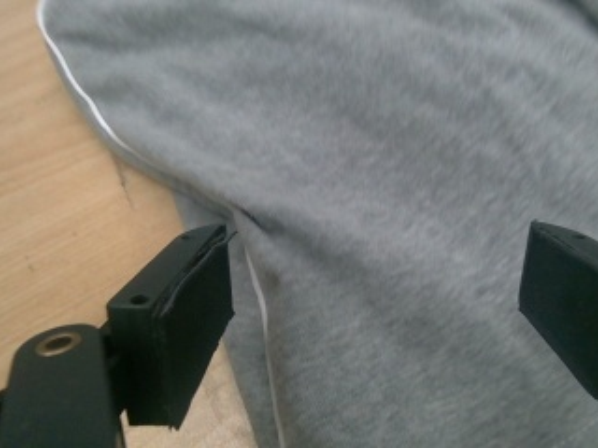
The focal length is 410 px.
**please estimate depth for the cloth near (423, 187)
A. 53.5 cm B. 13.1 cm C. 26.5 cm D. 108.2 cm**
B

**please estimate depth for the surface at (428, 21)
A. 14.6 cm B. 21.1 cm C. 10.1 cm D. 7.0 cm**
A

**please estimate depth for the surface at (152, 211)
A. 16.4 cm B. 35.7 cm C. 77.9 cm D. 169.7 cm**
A

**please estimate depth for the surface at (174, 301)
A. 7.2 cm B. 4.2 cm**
A

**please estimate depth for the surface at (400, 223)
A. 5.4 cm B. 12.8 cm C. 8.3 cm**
B

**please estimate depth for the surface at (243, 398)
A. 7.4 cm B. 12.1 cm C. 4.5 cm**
B

